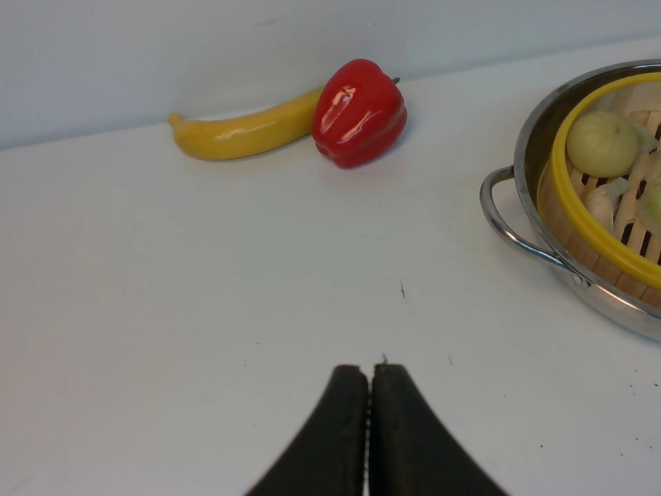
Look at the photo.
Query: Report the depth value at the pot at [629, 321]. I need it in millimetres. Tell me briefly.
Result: The camera is separated from the pot at [629, 321] by 410 millimetres.
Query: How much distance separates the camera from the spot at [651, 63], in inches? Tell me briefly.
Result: The distance between the lens and the spot at [651, 63] is 20.5 inches.
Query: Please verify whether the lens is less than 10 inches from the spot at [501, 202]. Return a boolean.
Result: false
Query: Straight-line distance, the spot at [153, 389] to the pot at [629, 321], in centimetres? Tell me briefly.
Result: The real-world distance between the spot at [153, 389] and the pot at [629, 321] is approximately 33.4 centimetres.
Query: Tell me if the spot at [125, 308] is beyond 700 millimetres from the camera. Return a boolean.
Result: false
